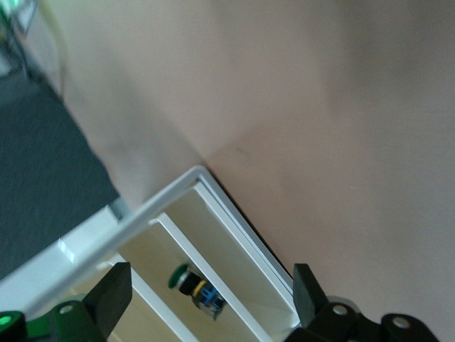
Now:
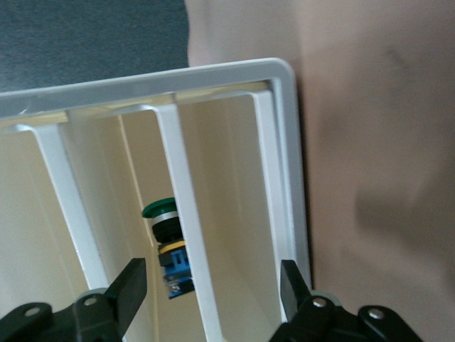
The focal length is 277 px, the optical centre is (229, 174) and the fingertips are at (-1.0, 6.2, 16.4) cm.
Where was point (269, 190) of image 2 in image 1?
[228, 228]
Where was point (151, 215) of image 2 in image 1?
[174, 284]
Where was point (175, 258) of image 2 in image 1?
[203, 293]
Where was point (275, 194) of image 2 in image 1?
[234, 230]
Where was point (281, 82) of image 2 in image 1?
[202, 175]
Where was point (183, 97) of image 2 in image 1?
[165, 206]
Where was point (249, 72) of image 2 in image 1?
[187, 178]
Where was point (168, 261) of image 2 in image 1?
[201, 296]
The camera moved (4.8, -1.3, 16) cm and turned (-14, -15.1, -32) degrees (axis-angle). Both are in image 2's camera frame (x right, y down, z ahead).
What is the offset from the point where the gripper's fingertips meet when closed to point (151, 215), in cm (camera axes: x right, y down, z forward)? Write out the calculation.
In image 1: (174, 284)
Lens distortion: small
Corrected for the turn = (174, 284) rotated by (14, 15.1, 32) degrees = (218, 189)
Parallax in x = 218 - 151 = 67 px
Pixels from centre = 218 - 229 = -11 px
Depth = (focal length × move right - pixels from centre × move ahead) / parallax = (277 × 4.8 - (-11) × 16) / 67 = (1329.6 - (-176)) / 67 = 1505.6 / 67 = 22.5 cm
Right of the camera = (x - centre x) × depth / focal length = (151 - 229) × 22.5 / 277 = -6.3 cm
Down from the camera = (y - centre y) × depth / focal length = (215 - 174) × 22.5 / 277 = 3.3 cm
Offset = (right, down, depth) - fingertips = (-6.3, 3.3, 22.5) - (-1.0, 6.2, 16.4) = (-5.3, -2.9, 6.1) cm
Between the fingers? no
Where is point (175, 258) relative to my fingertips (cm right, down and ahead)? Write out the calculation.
In image 1: (203, 293)
Lens distortion: small
Corrected for the turn = (203, 293) rotated by (14, 15.1, 32) degrees = (235, 211)
Parallax in x = 235 - 175 = 60 px
Pixels from centre = 235 - 229 = 6 px
Depth = (focal length × move right - pixels from centre × move ahead) / parallax = (277 × 4.8 - 6 × 16) / 60 = (1329.6 - 96) / 60 = 1233.6 / 60 = 20.6 cm
Right of the camera = (x - centre x) × depth / focal length = (175 - 229) × 20.6 / 277 = -4.0 cm
Down from the camera = (y - centre y) × depth / focal length = (258 - 174) × 20.6 / 277 = 6.2 cm
Offset = (right, down, depth) - fingertips = (-4.0, 6.2, 20.6) - (-1.0, 6.2, 16.4) = (-3.0, 0.0, 4.2) cm
Between the fingers? no
